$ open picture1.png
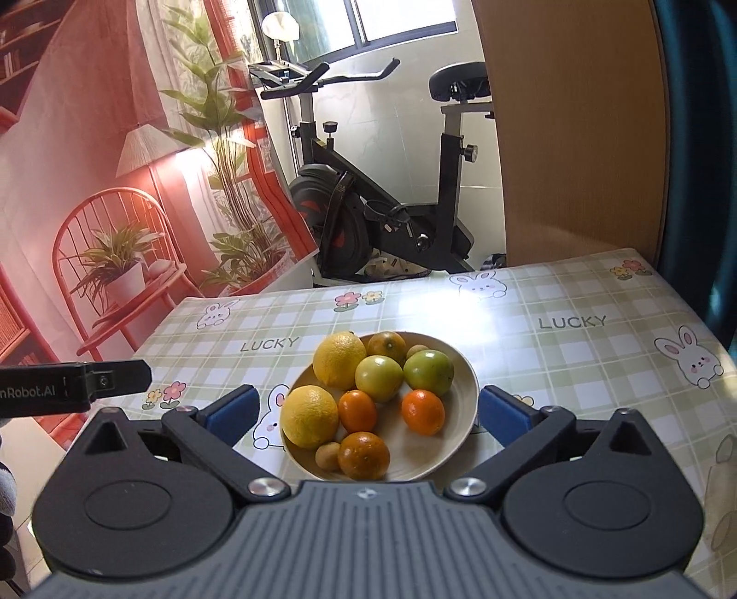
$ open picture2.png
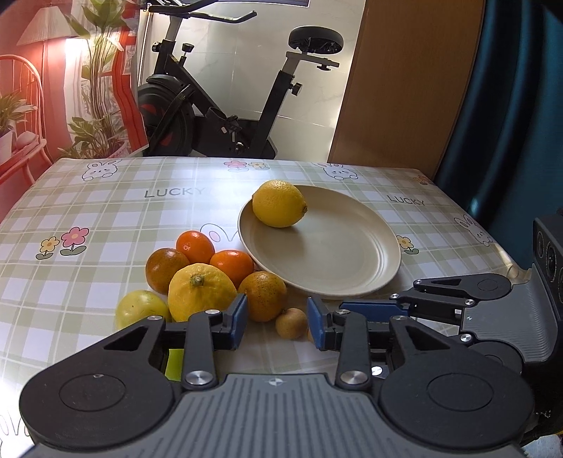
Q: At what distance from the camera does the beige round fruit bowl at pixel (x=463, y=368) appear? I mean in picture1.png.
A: 33 centimetres
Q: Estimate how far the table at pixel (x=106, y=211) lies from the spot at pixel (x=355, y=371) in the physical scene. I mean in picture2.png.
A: 35 centimetres
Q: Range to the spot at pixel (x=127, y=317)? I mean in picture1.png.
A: 83 centimetres
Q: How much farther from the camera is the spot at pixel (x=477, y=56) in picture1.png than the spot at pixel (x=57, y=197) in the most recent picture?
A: 58 centimetres
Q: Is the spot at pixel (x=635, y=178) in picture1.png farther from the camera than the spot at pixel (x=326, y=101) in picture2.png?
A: No
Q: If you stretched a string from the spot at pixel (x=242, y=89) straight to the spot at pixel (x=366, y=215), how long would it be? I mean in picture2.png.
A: 114 centimetres
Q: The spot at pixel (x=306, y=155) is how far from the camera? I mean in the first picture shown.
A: 121 centimetres
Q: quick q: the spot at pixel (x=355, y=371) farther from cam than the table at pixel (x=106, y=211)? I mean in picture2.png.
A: No
